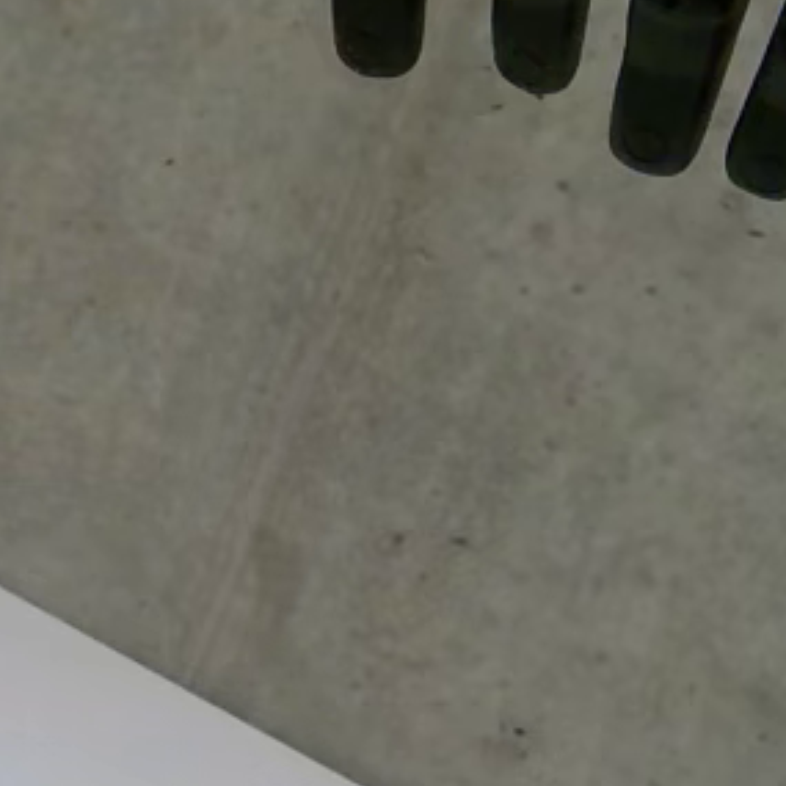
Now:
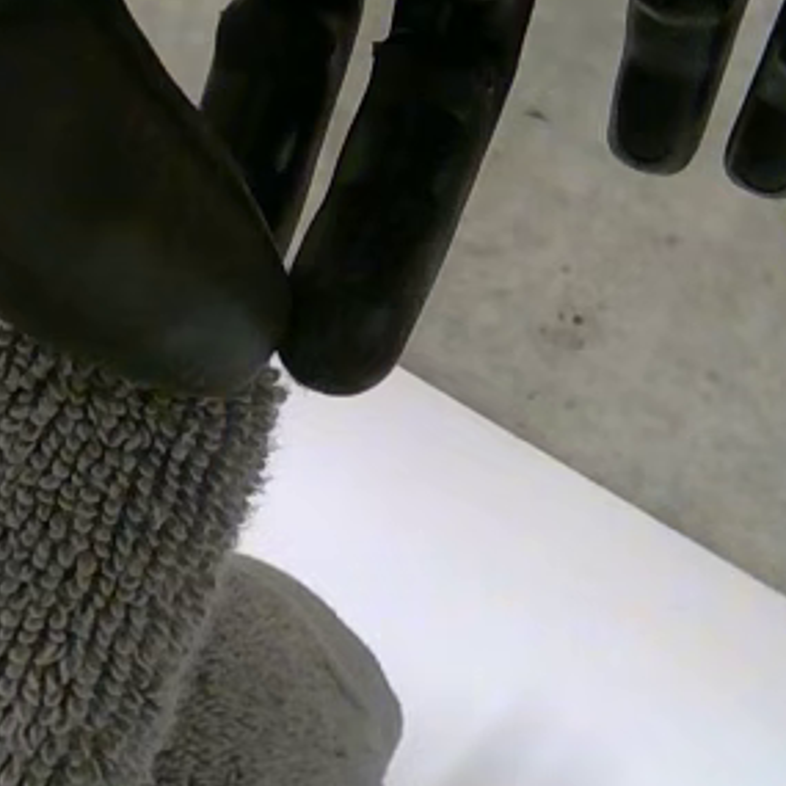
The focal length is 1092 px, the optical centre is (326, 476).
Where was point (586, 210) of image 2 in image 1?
[515, 629]
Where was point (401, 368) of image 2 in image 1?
[348, 778]
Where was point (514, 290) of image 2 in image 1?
[453, 703]
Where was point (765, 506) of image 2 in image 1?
out of view
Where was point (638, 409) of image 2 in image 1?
out of view
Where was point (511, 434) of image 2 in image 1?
out of view
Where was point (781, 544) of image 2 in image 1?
out of view
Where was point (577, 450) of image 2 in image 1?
out of view
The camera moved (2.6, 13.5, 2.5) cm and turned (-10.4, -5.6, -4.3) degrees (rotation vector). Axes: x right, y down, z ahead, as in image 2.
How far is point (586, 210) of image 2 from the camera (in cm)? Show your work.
Same point in image 1: (515, 629)
Lens distortion: small
With the camera's turn undone = (515, 629) rotated by (10.4, 5.6, 4.3) degrees = (620, 449)
Parallax in y = 449 - 210 = 239 px
Pixels from centre = 449 - 476 = -27 px
Depth = (focal length · move down - pixels from centre · move ahead) / parallax = (1092 · 13.5 - (-27) · 2.5) / 239 = (14742 - (-67.5)) / 239 = 14809.5 / 239 = 62.0 cm
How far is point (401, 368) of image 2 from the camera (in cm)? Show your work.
Same point in image 1: (348, 778)
Lens distortion: small
With the camera's turn undone = (348, 778) rotated by (10.4, 5.6, 4.3) degrees = (438, 579)
Parallax in y = 579 - 368 = 211 px
Pixels from centre = 579 - 476 = 103 px
Depth = (focal length · move down - pixels from centre · move ahead) / parallax = (1092 · 13.5 - 103 · 2.5) / 211 = (14742 - 257.5) / 211 = 14484.5 / 211 = 68.6 cm
